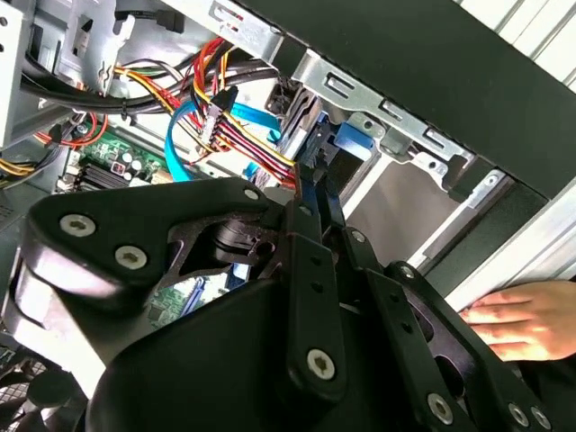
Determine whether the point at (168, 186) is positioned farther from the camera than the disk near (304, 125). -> No.
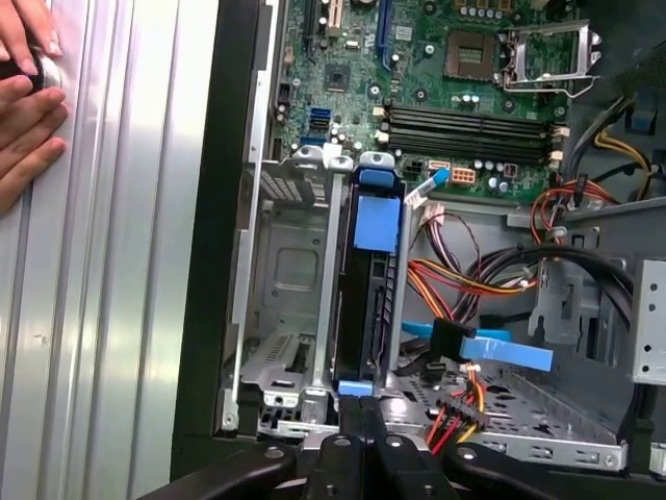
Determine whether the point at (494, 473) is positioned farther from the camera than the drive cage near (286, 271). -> No.
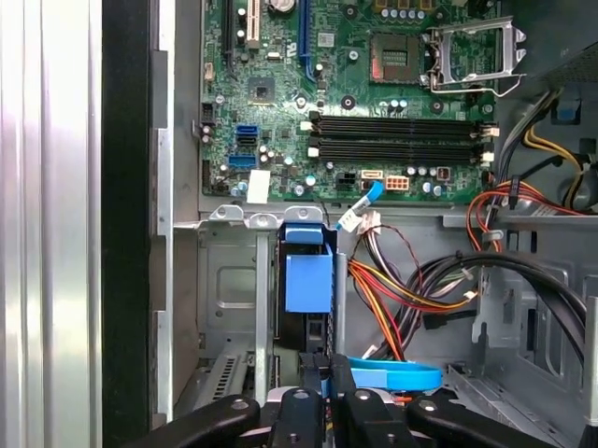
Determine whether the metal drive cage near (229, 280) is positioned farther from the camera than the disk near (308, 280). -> Yes.
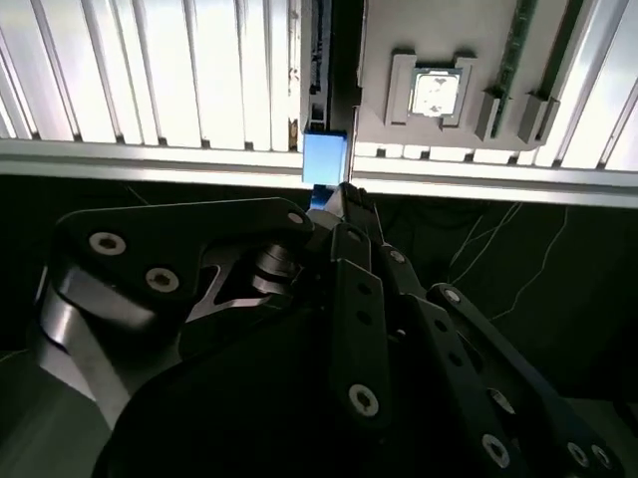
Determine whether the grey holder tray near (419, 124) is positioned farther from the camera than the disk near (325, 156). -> Yes.
